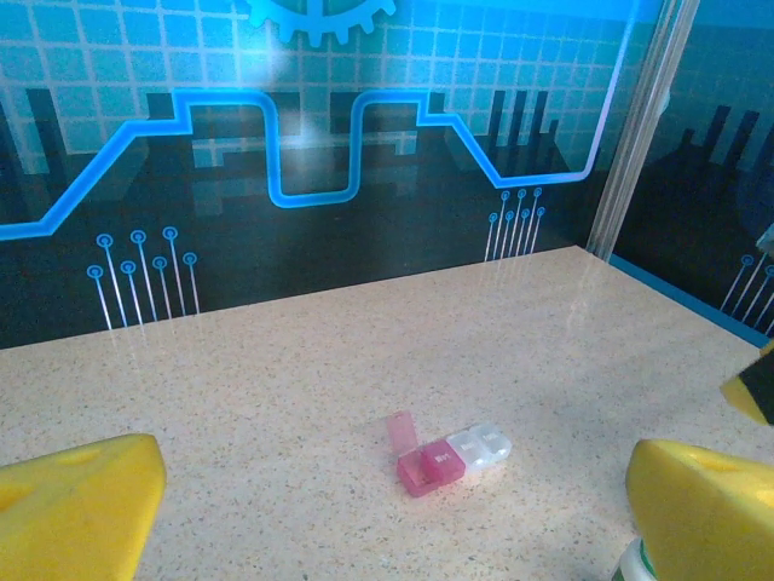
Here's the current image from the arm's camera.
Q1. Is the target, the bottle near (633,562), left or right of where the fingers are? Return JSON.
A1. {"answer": "right"}

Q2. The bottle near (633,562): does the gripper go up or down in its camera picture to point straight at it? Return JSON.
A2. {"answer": "down"}

